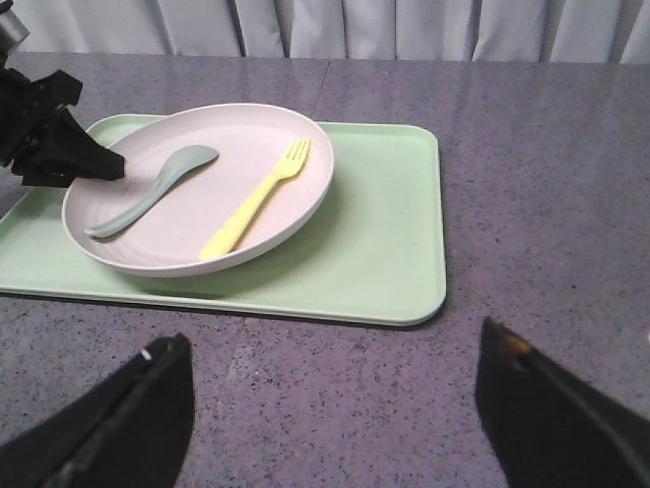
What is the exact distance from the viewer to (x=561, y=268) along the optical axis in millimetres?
384

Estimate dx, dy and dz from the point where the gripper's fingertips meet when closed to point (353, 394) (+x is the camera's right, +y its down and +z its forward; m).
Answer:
(0.017, 0.069, 0.195)

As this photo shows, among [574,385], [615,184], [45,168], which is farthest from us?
[615,184]

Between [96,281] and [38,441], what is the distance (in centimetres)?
34.5

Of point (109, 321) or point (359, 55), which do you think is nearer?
point (109, 321)

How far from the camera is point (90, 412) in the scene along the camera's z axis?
0.081 meters

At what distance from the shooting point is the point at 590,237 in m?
0.409

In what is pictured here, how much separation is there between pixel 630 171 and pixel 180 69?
22.27 inches

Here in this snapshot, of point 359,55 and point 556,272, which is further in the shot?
point 359,55

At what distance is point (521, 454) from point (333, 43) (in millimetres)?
680

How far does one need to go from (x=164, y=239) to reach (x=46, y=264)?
9.4 cm

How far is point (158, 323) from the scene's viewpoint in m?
0.360

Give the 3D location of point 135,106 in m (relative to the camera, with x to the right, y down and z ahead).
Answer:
(-0.231, -0.156, 0.623)

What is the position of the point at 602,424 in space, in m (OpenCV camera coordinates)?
(0.041, 0.028, 0.073)

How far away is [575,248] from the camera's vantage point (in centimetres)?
40.1

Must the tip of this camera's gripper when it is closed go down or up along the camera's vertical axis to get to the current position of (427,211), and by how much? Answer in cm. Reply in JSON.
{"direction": "up", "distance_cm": 5.0}

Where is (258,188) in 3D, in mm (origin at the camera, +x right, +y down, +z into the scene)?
(-59, -41, 465)

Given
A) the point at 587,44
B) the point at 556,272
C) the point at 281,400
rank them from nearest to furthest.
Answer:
the point at 281,400
the point at 556,272
the point at 587,44

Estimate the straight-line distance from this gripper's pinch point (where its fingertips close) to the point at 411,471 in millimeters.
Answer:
193

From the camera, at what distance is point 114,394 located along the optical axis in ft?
0.284

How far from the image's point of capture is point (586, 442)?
0.071 m

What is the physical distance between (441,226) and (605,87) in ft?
1.168

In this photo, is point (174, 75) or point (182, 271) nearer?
point (182, 271)

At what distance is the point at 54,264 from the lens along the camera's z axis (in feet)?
1.339

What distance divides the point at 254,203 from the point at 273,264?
0.075 m

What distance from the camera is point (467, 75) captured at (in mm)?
648

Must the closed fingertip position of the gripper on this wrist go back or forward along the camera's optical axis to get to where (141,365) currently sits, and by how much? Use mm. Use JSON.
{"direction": "back", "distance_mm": 19}
